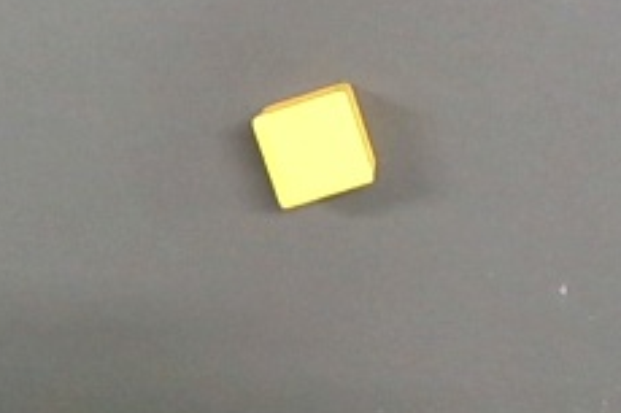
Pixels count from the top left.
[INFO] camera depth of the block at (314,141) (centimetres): 53
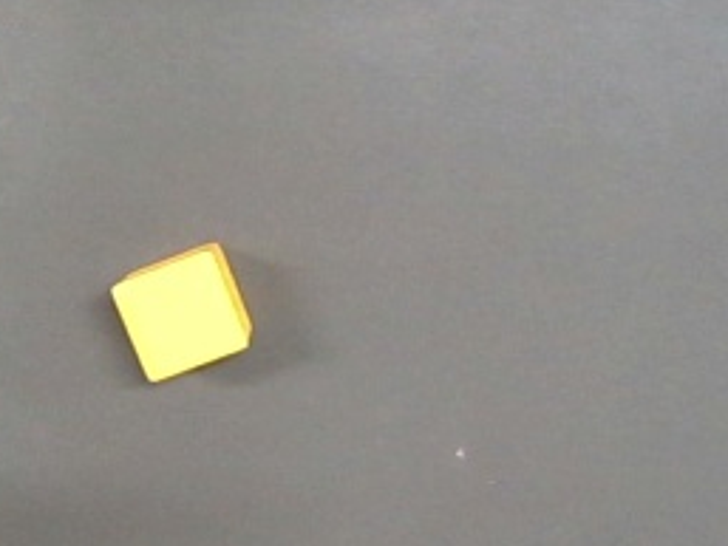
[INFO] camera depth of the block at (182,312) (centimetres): 52
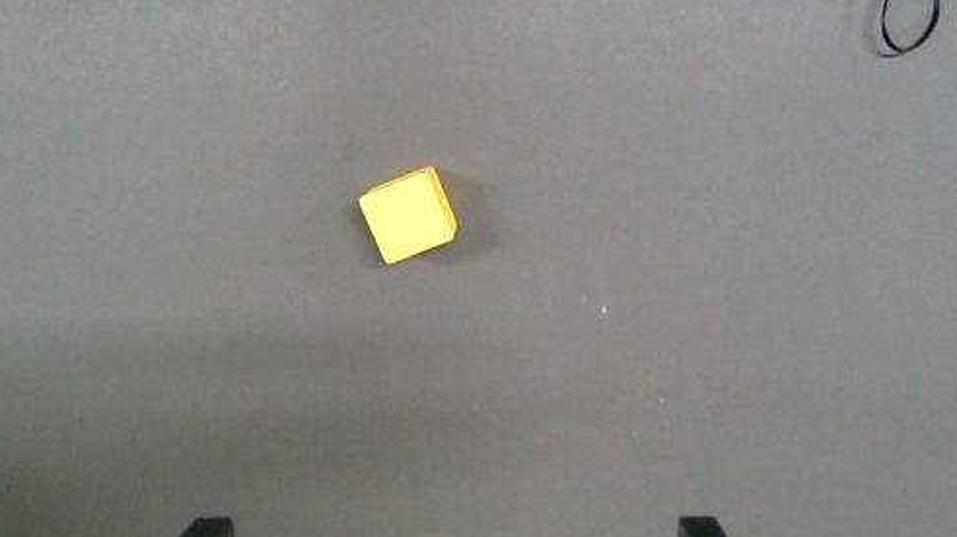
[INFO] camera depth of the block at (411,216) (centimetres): 51
